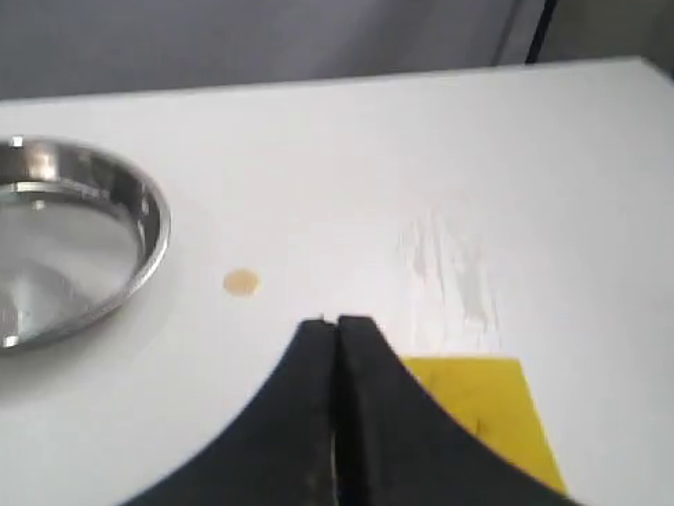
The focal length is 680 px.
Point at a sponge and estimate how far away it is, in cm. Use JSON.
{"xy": [505, 410], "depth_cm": 40.8}
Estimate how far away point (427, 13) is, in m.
1.308
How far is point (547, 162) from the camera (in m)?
0.733
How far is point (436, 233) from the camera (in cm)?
62.1
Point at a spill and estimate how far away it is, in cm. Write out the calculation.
Pixel: (241, 280)
Edges: (223, 282), (259, 282)
Size in pixels = 259 - 223 = 36 px
True size ≈ 2.8 cm
Depth = focal length * true size / size in pixels = 680 * 2.8 / 36 = 52.9 cm
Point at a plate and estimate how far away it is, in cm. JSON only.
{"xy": [148, 210], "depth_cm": 55.7}
